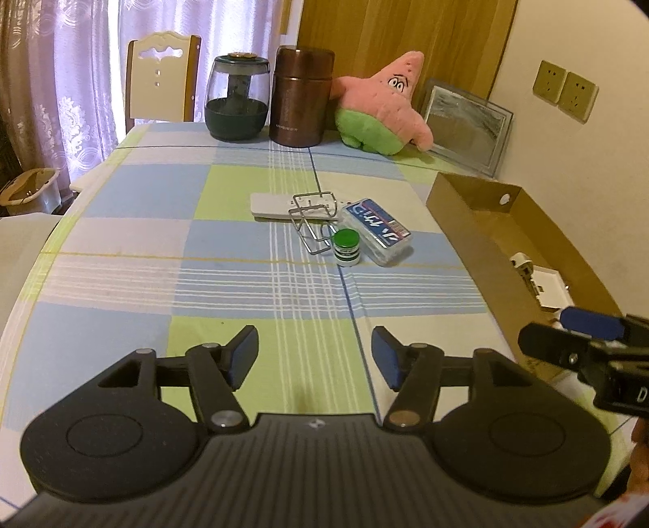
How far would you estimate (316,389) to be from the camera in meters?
0.235

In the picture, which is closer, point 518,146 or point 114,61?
point 518,146

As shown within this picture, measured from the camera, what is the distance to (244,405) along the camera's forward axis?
0.213 m

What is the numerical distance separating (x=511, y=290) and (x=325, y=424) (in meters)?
0.314

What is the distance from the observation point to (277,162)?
0.501m

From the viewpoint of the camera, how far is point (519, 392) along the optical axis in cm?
6.0

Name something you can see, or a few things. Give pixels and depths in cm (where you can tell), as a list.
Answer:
- pink star plush (379, 108): 50.1 cm
- chair (162, 77): 93.5 cm
- white remote (271, 202): 38.4 cm
- bent wire stand (313, 211)
- green-capped little jar (346, 247): 32.7 cm
- dark glass jar (237, 98)

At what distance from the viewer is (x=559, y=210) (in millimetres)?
454

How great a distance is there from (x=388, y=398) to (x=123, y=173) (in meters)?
0.488

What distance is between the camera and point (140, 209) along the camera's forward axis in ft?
1.166

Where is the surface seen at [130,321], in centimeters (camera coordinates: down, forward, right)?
(5.9, 24.2, -17.4)

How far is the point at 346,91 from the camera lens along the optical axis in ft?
1.750

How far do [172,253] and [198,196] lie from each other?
0.383 feet

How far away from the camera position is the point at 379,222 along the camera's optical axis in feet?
1.176

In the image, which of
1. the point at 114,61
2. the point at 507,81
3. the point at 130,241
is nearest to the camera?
the point at 130,241

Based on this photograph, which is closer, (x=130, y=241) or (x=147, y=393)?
(x=147, y=393)

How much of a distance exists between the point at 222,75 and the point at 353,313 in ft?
1.508

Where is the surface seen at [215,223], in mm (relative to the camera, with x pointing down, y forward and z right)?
(-42, 360, -125)
